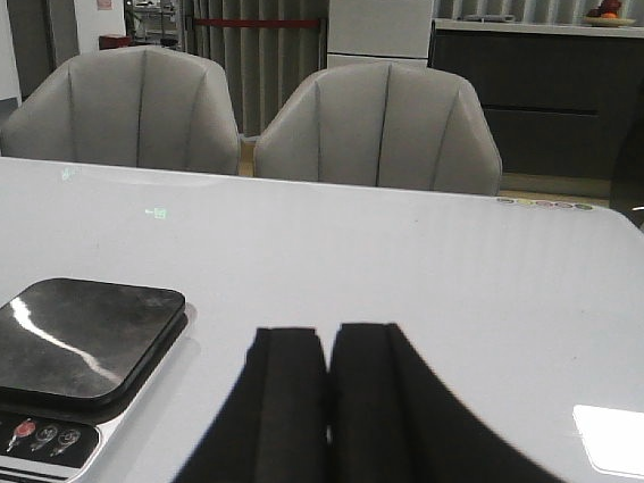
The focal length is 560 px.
- Work out how far the point at column 184, row 360 is from the camera's viewpoint.
- Approx. 45.4cm.
- Need to know the nearer one: the point at column 356, row 93 or the point at column 585, row 416.
- The point at column 585, row 416.
- Please report the distance between the lens and the point at column 398, row 166.
- Approx. 116.9cm.
- how much further back is the point at column 166, row 88 compared to the point at column 428, row 341
- Approx. 69.8cm.
